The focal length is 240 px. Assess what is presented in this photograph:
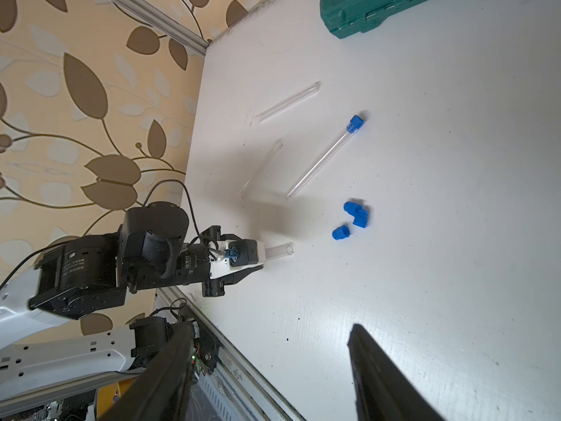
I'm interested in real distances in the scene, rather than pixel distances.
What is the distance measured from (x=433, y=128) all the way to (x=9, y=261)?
2.865 ft

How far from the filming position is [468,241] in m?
0.239

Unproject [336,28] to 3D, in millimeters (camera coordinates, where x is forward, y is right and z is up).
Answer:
(336, 78, 241)

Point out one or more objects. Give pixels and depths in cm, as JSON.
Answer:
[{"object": "bare tube", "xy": [260, 169], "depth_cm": 46.4}]

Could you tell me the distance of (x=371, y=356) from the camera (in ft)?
0.264

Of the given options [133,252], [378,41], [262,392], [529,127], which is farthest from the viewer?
[262,392]

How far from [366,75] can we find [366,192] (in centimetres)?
15.3

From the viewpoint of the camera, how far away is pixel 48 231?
0.559m

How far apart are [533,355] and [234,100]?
23.54 inches

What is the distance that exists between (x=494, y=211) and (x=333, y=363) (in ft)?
0.797

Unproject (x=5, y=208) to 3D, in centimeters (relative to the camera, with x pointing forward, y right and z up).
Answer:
(50.2, -63.6, 0.4)

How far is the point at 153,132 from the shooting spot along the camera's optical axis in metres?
0.689

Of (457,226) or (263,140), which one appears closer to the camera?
(457,226)

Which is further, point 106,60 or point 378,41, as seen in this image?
point 106,60

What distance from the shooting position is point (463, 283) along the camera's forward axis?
0.239m

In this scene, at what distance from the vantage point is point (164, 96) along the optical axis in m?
0.694

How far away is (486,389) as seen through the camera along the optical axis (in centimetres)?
22.1

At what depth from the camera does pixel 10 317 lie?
0.260m
